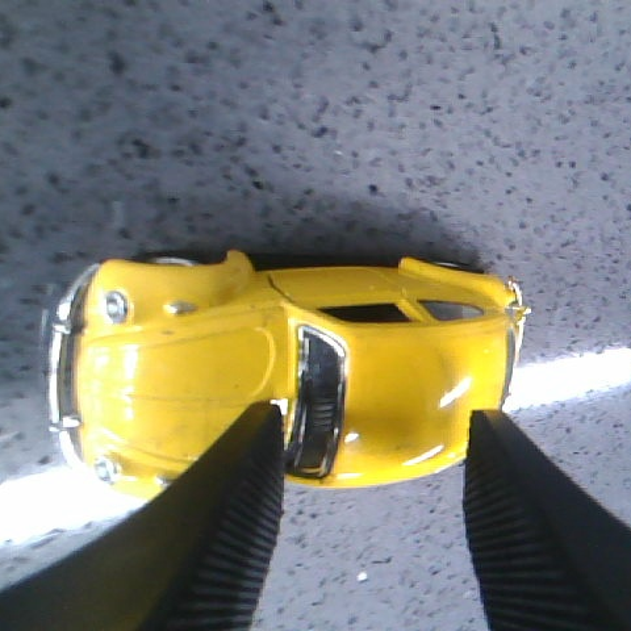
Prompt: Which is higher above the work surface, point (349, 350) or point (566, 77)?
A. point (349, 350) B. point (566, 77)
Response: A.

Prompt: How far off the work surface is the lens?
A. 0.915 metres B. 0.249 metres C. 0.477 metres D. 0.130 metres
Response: D.

